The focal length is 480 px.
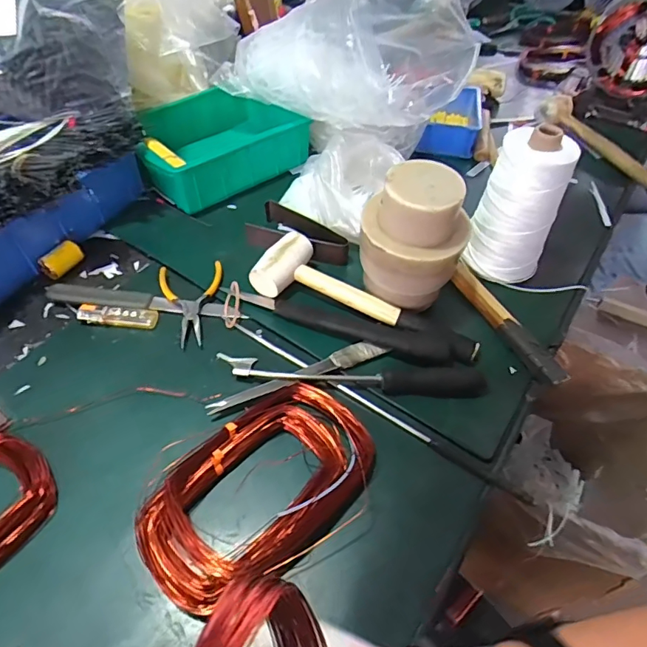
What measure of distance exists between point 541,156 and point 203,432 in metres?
0.437

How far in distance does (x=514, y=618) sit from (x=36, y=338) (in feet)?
3.444

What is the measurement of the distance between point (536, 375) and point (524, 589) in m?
0.740

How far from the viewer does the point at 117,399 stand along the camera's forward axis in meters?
0.477

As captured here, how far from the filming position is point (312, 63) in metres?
0.583

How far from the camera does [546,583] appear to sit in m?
0.976

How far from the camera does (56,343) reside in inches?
20.74

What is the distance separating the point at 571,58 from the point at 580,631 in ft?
3.933

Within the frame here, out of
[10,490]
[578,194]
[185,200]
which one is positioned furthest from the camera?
[578,194]

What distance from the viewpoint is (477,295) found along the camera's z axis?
55.4 centimetres

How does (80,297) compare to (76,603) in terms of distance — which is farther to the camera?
(80,297)

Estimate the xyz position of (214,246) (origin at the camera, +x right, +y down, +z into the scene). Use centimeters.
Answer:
(-14.0, -9.9, 61.3)

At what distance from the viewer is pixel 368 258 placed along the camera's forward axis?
1.684 ft

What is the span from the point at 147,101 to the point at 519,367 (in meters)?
0.679

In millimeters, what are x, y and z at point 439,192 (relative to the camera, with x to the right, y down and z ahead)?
(109, -124, 450)

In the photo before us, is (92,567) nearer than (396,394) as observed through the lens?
Yes

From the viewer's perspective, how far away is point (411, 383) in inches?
19.09

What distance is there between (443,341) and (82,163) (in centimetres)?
47.1

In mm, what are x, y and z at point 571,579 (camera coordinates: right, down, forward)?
(493, 509, 948)

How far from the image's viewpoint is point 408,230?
1.526 feet

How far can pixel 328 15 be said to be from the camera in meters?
0.540

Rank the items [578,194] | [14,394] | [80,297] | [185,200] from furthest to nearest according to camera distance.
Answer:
[578,194] → [185,200] → [80,297] → [14,394]

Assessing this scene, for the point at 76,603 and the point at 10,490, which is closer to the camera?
the point at 76,603
